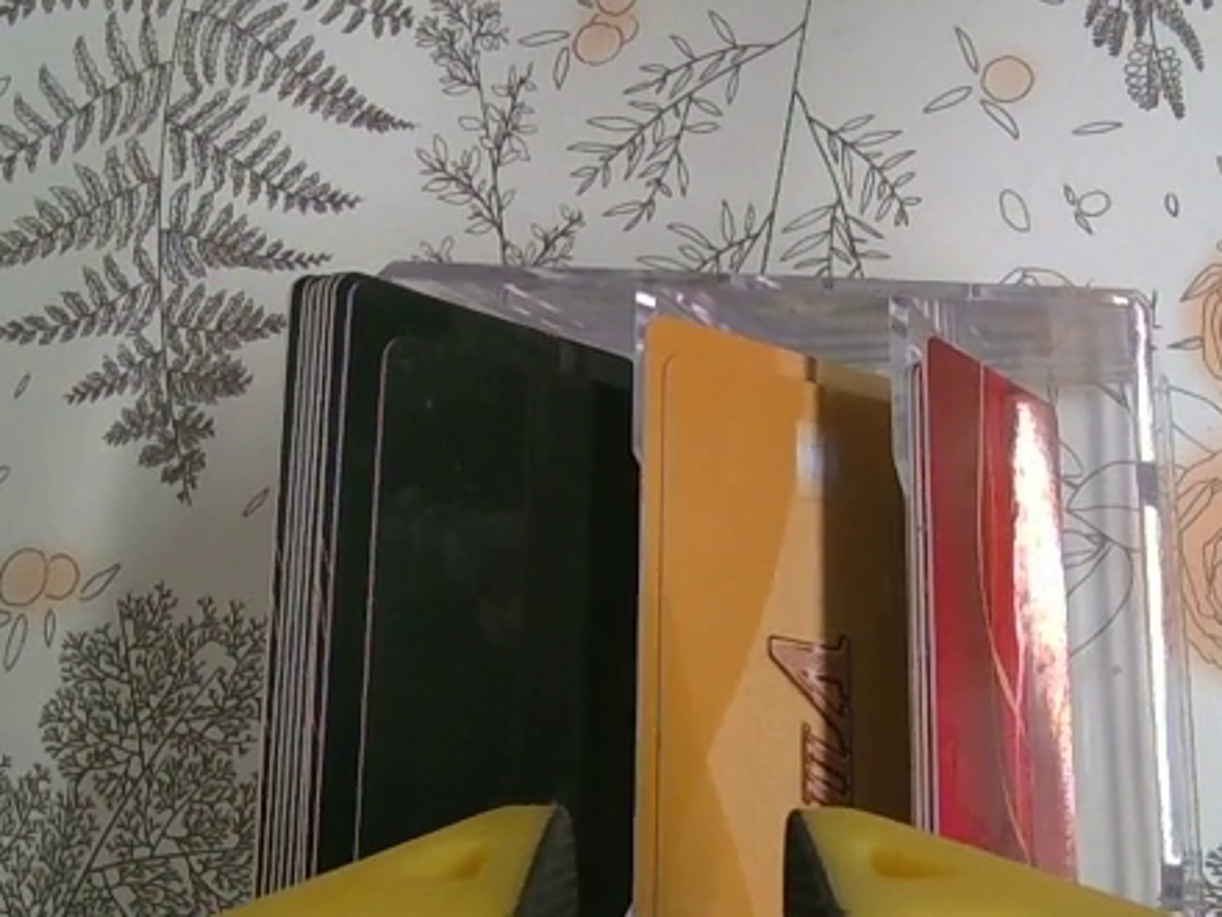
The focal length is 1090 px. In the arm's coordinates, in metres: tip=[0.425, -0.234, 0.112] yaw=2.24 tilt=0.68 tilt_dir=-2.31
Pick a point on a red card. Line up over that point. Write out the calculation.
Red card: at (1001, 604)
Where the gripper would land: (721, 812)
Error right in the picture ≈ 0.037 m
Error up in the picture ≈ 0.026 m
Picture right, in the arm's axes = (cos(yaw), sin(yaw)) = (cos(2.24), sin(2.24)) = (-0.620, 0.784)
Picture up, in the arm's axes = (-sin(yaw), cos(yaw)) = (-0.784, -0.620)
Move = error right × picture right + error up × picture up = 0.037 × (-0.620, 0.784) + 0.026 × (-0.784, -0.620) = (-0.043, 0.013) m
Target = tip + move = (0.425, -0.234) + (-0.043, 0.013) = (0.382, -0.221) m
Length of the move = √((-0.043)² + 0.013²) = 0.045 m
Lined up before the move (within 0.02 m)? 0.045 ≥ 0.02, so no
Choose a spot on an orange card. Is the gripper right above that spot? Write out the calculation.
Orange card: at (734, 682)
Where the gripper would land: (721, 812)
Error right in the picture ≈ 0.001 m
Error up in the picture ≈ 0.016 m
Picture right, in the arm's axes = (cos(yaw), sin(yaw)) = (cos(2.24), sin(2.24)) = (-0.620, 0.784)
Picture up, in the arm's axes = (-sin(yaw), cos(yaw)) = (-0.784, -0.620)
Move = error right × picture right + error up × picture up = 0.001 × (-0.620, 0.784) + 0.016 × (-0.784, -0.620) = (-0.013, -0.009) m
Target = tip + move = (0.425, -0.234) + (-0.013, -0.009) = (0.412, -0.243) m
Length of the move = √((-0.013)² + (-0.009)²) = 0.016 m
Lined up (within 0.02 m)? 0.016 < 0.02, so yes
